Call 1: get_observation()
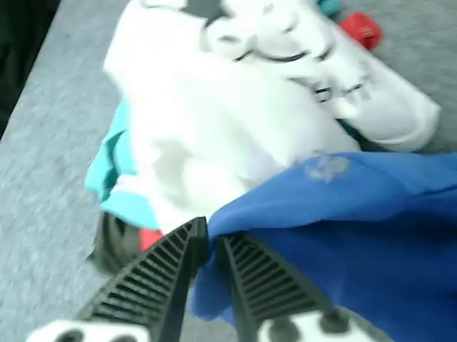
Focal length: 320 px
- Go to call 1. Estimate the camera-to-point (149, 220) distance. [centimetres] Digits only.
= 18.6
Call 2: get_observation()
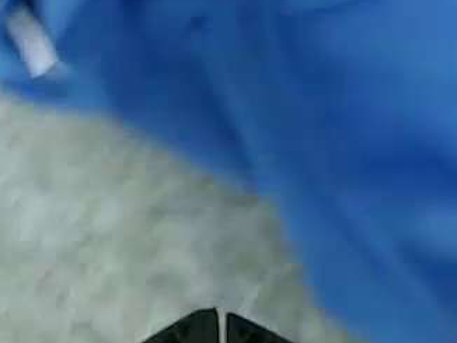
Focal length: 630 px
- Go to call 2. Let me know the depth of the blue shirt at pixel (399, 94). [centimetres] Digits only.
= 20.4
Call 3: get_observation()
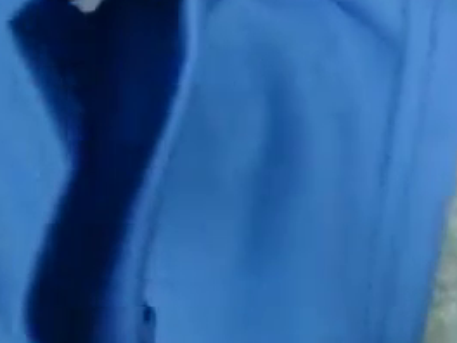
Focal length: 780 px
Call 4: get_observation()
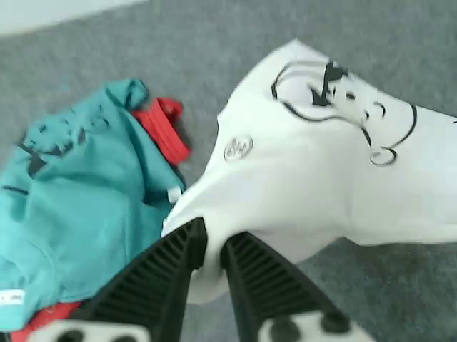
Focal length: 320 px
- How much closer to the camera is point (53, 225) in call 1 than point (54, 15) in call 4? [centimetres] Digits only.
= 10.8
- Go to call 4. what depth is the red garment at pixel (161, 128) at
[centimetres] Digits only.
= 33.7
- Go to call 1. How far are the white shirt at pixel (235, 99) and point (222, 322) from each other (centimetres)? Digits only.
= 18.6
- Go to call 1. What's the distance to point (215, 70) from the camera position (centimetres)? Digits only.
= 16.2
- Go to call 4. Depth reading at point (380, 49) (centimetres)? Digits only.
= 34.6
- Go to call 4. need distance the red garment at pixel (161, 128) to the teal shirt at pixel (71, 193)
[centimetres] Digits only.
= 11.3
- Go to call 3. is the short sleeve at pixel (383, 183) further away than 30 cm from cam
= no
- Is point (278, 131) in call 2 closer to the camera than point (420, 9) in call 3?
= no
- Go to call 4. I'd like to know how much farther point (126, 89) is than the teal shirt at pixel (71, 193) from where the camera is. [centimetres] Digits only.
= 10.2
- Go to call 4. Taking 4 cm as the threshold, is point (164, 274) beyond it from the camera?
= yes
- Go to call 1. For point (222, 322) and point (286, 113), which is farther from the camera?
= point (222, 322)
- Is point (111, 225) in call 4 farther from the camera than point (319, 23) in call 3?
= yes
